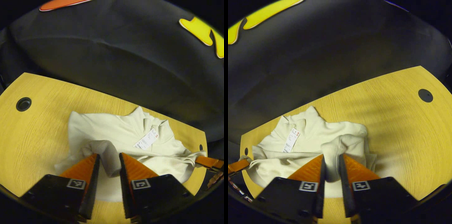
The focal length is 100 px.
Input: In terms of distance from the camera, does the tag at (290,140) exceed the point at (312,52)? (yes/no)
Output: Yes.
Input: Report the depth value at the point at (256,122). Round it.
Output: 41 cm.
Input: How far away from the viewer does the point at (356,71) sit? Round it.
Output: 32 cm.
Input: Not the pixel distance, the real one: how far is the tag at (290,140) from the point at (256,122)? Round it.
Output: 29 cm.
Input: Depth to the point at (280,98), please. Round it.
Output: 34 cm.
